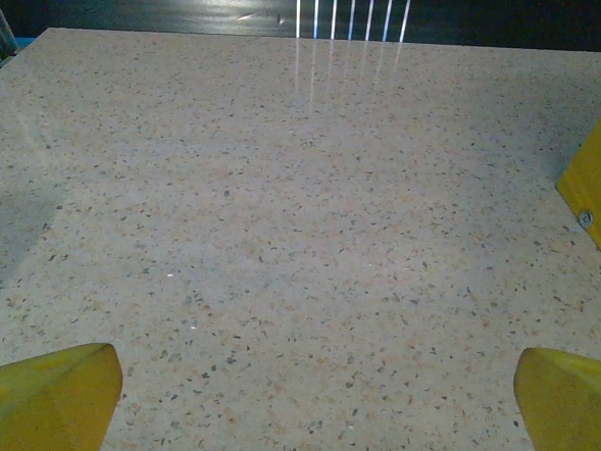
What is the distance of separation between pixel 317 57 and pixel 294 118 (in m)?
0.112

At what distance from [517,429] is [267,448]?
0.102 m

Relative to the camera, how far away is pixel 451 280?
0.210m

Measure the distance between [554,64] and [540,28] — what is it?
1.76 inches

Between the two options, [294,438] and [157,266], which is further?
[157,266]

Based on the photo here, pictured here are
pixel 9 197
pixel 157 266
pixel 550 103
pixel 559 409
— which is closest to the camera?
pixel 559 409

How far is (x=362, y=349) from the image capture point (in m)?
0.182

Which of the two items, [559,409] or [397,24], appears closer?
[559,409]

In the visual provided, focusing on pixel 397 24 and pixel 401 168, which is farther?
pixel 397 24

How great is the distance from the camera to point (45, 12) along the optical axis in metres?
0.408

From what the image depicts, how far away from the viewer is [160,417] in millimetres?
161

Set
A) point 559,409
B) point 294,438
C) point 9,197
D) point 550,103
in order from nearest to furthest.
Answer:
point 559,409 < point 294,438 < point 9,197 < point 550,103

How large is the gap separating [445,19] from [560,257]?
0.960 feet

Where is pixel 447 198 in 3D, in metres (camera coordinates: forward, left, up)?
(0.253, -0.095, 0.017)

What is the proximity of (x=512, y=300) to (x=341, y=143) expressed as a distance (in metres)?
0.155

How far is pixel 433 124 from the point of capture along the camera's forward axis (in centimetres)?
31.1

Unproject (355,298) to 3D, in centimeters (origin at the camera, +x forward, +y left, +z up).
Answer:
(20.1, -2.8, -3.7)

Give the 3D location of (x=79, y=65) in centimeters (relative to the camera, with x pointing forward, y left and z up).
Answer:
(36.1, 20.1, 14.5)

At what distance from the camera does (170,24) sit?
0.413 meters

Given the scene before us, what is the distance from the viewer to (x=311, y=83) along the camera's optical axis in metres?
0.350

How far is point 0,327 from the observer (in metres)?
0.186

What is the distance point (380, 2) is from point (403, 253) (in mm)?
295

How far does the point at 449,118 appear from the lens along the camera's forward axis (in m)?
0.318
